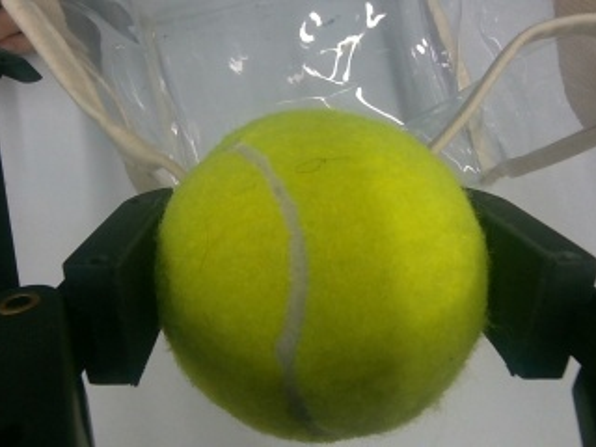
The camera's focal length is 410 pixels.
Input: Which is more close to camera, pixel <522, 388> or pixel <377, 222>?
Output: pixel <377, 222>
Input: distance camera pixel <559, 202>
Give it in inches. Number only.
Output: 13.0
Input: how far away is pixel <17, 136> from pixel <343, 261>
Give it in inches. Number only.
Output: 15.1
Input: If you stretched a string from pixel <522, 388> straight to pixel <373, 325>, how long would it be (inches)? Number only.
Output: 12.4
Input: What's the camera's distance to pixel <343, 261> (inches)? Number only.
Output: 2.7
